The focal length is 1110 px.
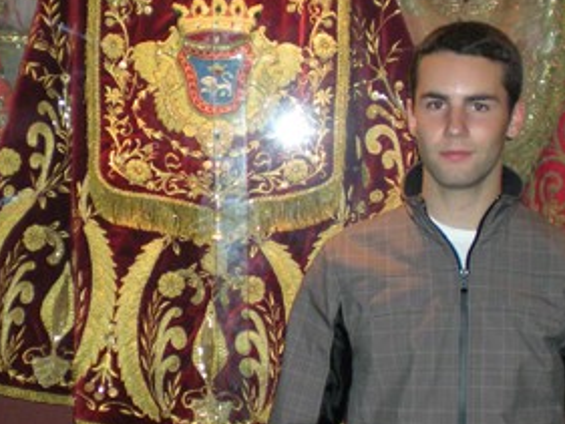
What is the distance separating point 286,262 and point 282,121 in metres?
0.28

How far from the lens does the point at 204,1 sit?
220 centimetres

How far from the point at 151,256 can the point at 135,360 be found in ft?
0.67

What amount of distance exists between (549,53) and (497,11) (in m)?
0.14

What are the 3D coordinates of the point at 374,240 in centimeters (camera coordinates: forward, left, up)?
(179, -15, -5)

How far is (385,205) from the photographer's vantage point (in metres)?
2.19

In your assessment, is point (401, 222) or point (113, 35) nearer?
point (401, 222)

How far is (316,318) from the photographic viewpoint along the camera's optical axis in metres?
1.79

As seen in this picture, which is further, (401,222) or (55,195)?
(55,195)

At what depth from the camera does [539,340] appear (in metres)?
1.74

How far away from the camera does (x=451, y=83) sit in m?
1.73

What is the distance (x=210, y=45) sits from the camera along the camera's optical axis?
2.19 meters

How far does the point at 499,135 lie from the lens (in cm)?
175

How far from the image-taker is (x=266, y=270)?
7.09 ft

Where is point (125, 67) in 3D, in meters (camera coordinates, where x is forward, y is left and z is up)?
(2.21, 0.31, 0.29)

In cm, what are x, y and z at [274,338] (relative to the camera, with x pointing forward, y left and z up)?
(214, 2, -24)

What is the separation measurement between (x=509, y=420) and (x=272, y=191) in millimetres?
693

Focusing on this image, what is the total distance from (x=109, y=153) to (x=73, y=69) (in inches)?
7.4

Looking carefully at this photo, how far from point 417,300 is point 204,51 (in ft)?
2.42

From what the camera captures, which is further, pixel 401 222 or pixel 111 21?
pixel 111 21

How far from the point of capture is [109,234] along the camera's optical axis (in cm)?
218
